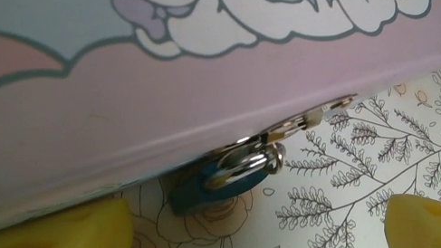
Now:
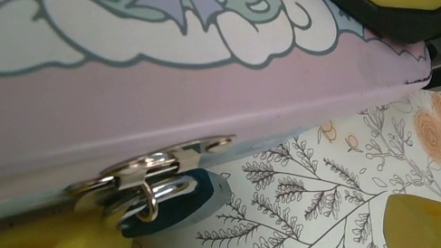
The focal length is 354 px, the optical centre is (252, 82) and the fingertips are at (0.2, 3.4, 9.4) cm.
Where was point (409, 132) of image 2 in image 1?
out of view
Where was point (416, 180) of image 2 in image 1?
out of view
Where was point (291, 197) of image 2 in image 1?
[365, 140]
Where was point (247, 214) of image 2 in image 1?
[327, 150]
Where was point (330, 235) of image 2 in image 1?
[403, 178]
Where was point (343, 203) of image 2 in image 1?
[414, 151]
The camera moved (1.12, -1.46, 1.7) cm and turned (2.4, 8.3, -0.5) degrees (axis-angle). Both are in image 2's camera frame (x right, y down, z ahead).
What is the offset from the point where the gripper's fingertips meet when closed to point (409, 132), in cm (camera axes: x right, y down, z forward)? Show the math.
In image 1: out of view, so can't triangulate
Depth ≈ 22.7 cm
Right of the camera = (x − centre x) × depth ÷ focal length = (409 − 252) × 22.7 ÷ 354 = 10.1 cm
Down from the camera = (y − centre y) × depth ÷ focal length = (132 − 82) × 22.7 ÷ 354 = 3.2 cm
From the fingertips = (right, down, depth) − fingertips = (10.1, 3.2, 22.7) − (0.2, 3.4, 9.4) = (9.9, -0.2, 13.3) cm
Between the fingers? no
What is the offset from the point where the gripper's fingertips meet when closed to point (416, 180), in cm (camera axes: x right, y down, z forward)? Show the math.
In image 1: out of view, so can't triangulate
Depth ≈ 20.8 cm
Right of the camera = (x − centre x) × depth ÷ focal length = (416 − 252) × 20.8 ÷ 354 = 9.6 cm
Down from the camera = (y − centre y) × depth ÷ focal length = (180 − 82) × 20.8 ÷ 354 = 5.8 cm
From the fingertips = (right, down, depth) − fingertips = (9.6, 5.8, 20.8) − (0.2, 3.4, 9.4) = (9.4, 2.4, 11.4) cm
Between the fingers? no
